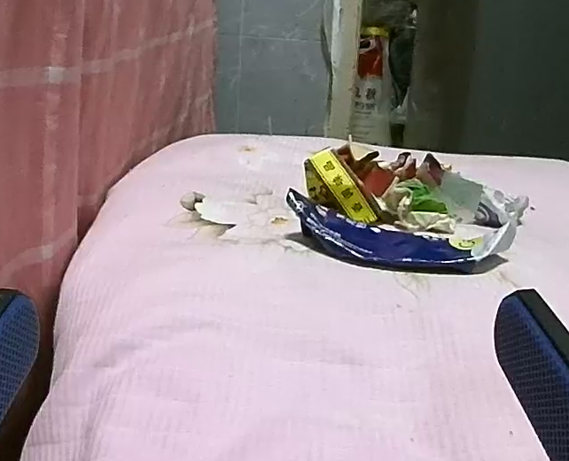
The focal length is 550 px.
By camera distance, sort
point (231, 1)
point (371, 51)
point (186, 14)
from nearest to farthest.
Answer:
point (186, 14), point (231, 1), point (371, 51)

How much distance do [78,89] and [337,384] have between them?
229 millimetres

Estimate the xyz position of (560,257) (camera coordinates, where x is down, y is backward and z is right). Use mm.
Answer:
(25, -338, 187)

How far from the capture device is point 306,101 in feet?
3.078

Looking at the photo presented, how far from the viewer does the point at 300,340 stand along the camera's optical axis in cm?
26.7

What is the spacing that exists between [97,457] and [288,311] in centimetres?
12.4

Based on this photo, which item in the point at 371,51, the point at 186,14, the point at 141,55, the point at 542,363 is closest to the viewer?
the point at 542,363

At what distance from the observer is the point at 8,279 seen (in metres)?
0.270

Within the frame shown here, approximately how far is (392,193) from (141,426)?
0.232 m

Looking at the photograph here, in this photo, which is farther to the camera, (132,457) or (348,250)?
(348,250)

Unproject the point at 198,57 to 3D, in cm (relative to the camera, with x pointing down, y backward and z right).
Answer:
(-23.2, -70.4, -11.6)

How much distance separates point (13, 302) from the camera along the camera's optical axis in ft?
0.335

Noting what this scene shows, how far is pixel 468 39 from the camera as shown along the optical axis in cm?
125.9

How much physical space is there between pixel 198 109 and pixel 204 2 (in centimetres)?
15.4

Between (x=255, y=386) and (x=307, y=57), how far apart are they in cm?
76.3

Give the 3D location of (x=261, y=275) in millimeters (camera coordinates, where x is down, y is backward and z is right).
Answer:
(26, -309, -13)

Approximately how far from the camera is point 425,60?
160.5 centimetres

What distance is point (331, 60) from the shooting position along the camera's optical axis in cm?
90.9

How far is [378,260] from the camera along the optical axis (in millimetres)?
317

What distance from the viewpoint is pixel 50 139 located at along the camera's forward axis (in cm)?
29.2

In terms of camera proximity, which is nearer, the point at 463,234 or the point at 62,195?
the point at 62,195

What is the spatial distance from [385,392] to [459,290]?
8.7cm
